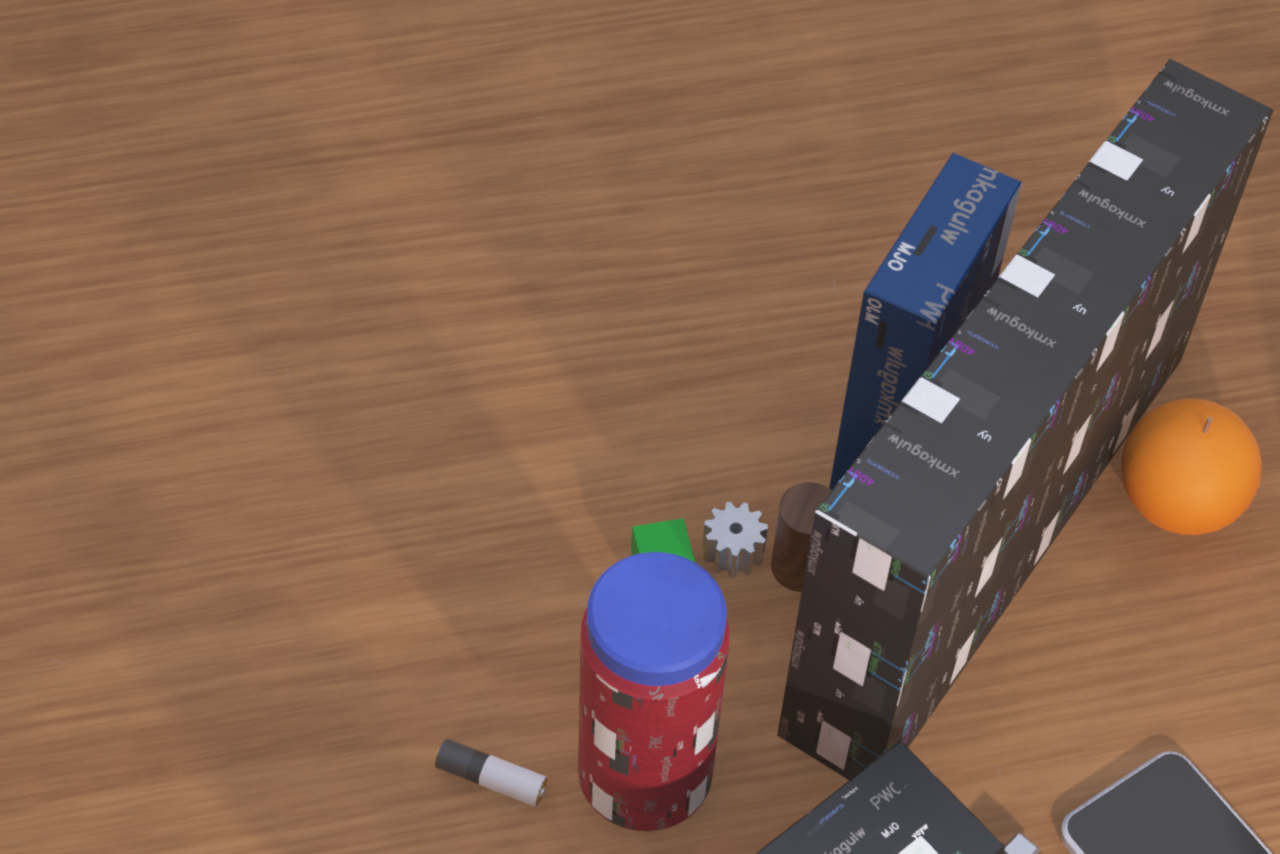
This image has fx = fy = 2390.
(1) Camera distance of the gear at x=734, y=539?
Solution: About 1143 mm
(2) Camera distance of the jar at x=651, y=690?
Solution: About 968 mm
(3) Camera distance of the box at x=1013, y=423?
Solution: About 975 mm
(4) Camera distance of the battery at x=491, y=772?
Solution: About 1077 mm
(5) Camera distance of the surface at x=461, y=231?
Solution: About 1272 mm
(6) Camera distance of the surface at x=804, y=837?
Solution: About 993 mm
